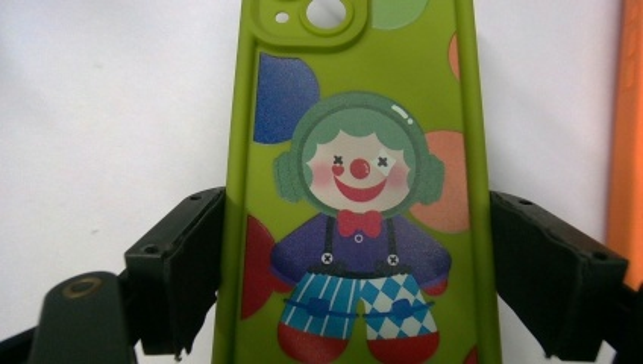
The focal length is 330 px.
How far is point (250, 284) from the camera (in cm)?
8.1
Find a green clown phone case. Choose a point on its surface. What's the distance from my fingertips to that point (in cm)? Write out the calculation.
Where the fingertips would meet: at (347, 201), depth ≈ 11.2 cm
Green clown phone case: at (358, 275), depth ≈ 7.9 cm
Ahead = object depth - fingertip depth = 7.9 - 11.2 = -3.3 cm
Right of the fingertips ≈ 0.0 cm
Down from the fingertips ≈ 1.6 cm
Distance = √(ahead² + right² + down²) = √((-3.3)² + 0.0² + 1.6²) = 3.7 cm
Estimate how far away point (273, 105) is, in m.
0.09
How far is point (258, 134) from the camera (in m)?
0.09
